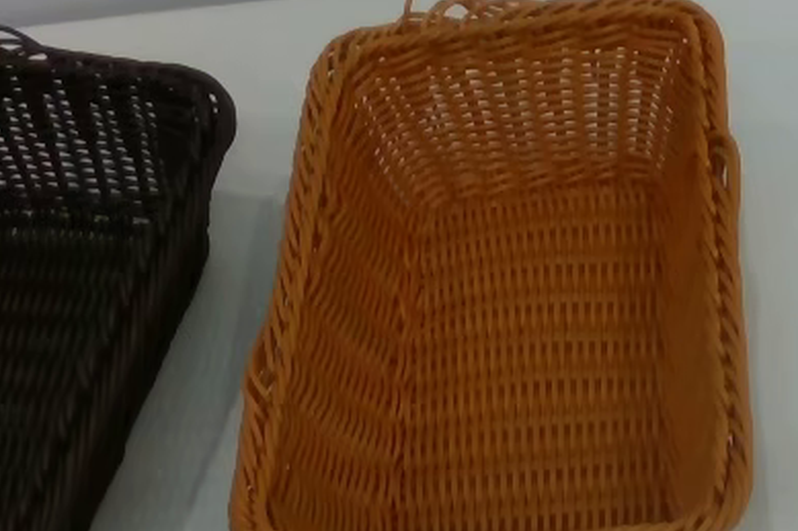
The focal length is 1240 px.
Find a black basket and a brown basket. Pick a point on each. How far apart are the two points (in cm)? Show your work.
Black basket: pixel (29, 337), depth ≈ 62.8 cm
Brown basket: pixel (511, 296), depth ≈ 59.9 cm
Difference in the image plane ≈ 24.2 cm
Depth difference = 62.8 - 59.9 = 2.9 cm
Distance = √(difference in the image plane² + depth difference²) = √(24.2² + 2.9²) = 24.4 cm
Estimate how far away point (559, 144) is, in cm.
61.9
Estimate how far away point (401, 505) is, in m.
0.546
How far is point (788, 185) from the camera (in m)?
0.618
